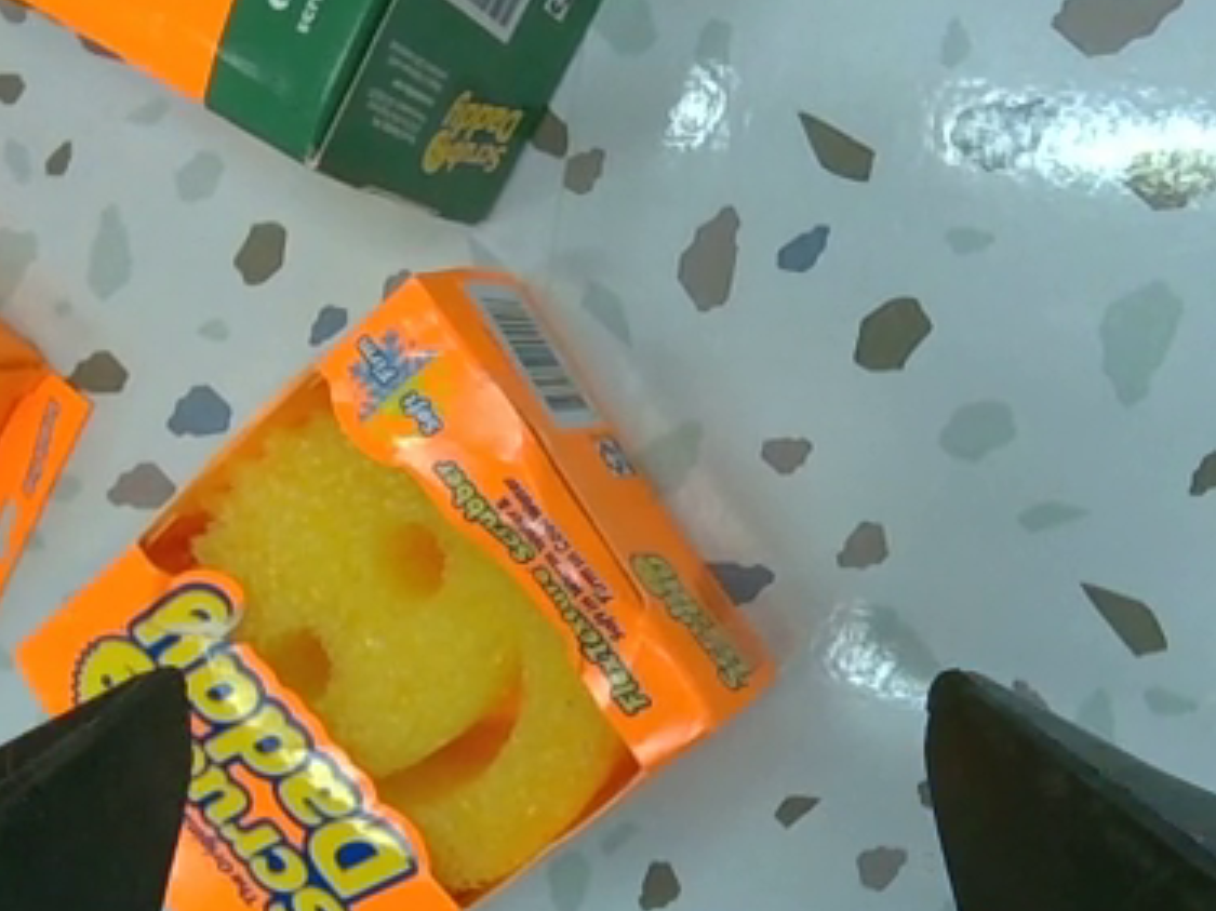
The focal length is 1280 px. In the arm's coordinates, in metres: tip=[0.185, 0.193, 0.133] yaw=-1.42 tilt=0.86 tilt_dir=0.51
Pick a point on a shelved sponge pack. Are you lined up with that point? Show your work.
Shelved sponge pack: pixel (445, 627)
Going straight down, the gripper lands at: (788, 592)
Gap right in the image: about -0.059 m
Gap up in the image: about -0.005 m
Image right, in the arm's axes = (cos(yaw), sin(yaw)) = (cos(-1.42), sin(-1.42)) = (0.150, -0.989)
Image up, in the arm's axes = (-sin(yaw), cos(yaw)) = (0.989, 0.150)
Move = gap right * image right + gap up * image up = -0.059 * (0.150, -0.989) + (-0.005) * (0.989, 0.150) = (-0.014, 0.058) m
Target = tip + move = (0.185, 0.193) + (-0.014, 0.058) = (0.171, 0.251) m
Length of the move = sqrt((-0.014)^2 + 0.058^2) = 0.060 m
Lined up (within 0.02 m)? 0.060 >= 0.02, so no
